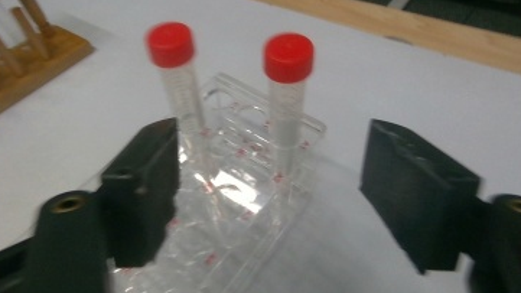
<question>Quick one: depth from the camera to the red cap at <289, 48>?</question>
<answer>12.5 cm.</answer>
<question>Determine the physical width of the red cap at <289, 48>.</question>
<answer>1.9 cm.</answer>
